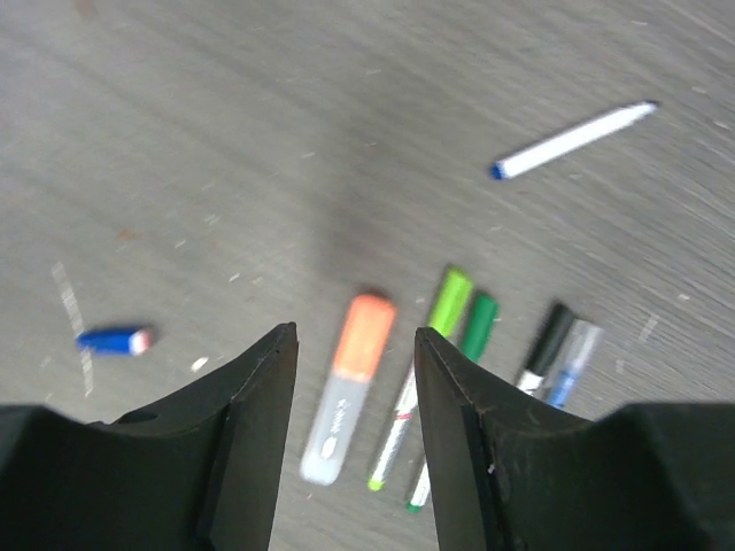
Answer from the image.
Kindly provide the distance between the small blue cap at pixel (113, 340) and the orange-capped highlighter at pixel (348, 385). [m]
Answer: 0.133 m.
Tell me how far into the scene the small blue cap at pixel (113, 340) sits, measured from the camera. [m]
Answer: 0.249 m.
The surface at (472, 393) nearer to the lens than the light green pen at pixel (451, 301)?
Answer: Yes.
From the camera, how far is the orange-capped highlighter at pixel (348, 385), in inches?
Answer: 9.7 in.
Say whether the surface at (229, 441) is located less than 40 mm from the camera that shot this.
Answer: No.
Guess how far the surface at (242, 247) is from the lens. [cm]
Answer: 24.8 cm.
